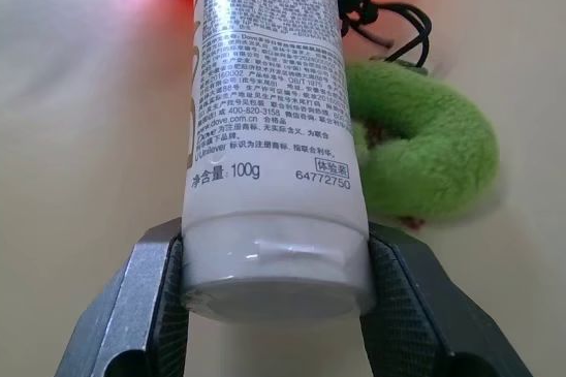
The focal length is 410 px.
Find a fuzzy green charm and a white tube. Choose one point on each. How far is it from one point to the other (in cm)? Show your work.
Fuzzy green charm: pixel (434, 164), depth ≈ 12.1 cm
White tube: pixel (275, 226), depth ≈ 7.4 cm
Gap in the image plane ≈ 5.5 cm
Depth gap = 12.1 − 7.4 = 4.7 cm
Total distance = √(gap in the image plane² + depth gap²) = √(5.5² + 4.7²) = 7.2 cm
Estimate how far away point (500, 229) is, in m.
0.128
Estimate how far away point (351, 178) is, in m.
0.086
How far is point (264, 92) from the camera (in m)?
0.089
